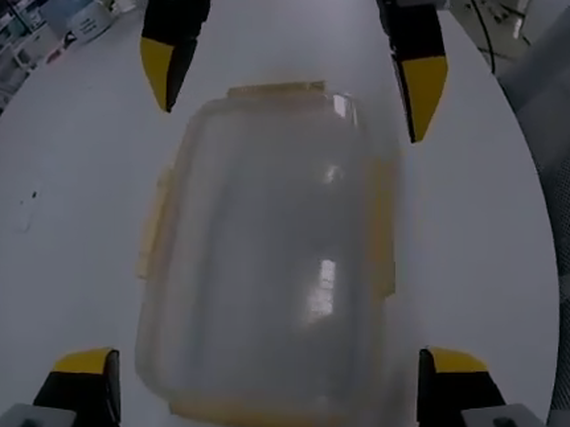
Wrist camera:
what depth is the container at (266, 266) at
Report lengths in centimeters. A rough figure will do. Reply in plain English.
Maybe 19 cm.

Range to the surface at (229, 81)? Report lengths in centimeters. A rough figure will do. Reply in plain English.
It's about 28 cm away.

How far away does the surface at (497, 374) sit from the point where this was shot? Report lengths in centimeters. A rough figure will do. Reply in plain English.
13 cm or so.

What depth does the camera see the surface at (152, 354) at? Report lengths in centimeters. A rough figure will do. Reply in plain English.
I'd estimate 17 cm.

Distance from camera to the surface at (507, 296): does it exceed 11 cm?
yes

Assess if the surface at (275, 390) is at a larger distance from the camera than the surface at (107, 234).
no

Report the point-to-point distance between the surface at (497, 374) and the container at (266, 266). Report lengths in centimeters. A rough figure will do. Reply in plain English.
Close to 19 cm.

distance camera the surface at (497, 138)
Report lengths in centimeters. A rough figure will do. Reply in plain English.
21 cm or so.

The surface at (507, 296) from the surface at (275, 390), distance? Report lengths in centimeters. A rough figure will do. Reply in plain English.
Roughly 18 cm in a straight line.

